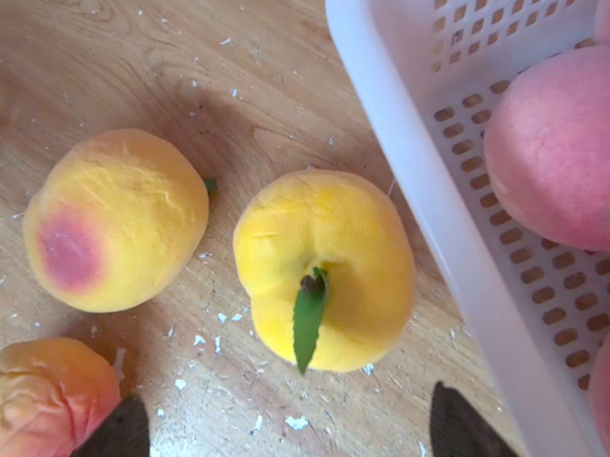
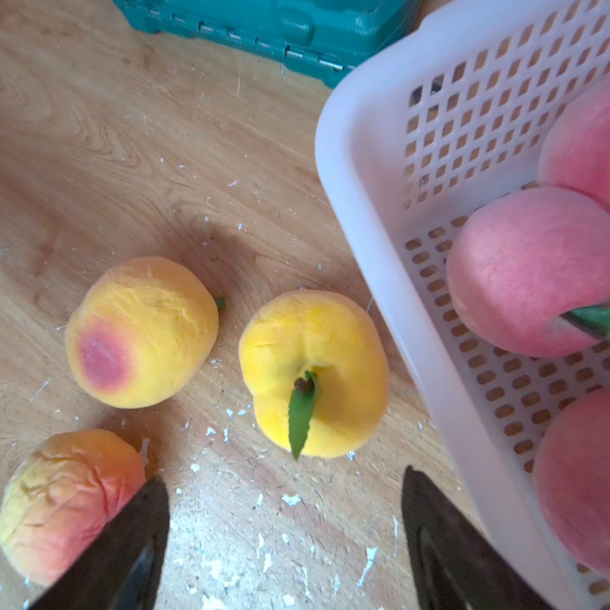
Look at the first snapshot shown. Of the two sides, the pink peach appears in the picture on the right.
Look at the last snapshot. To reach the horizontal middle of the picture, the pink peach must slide left.
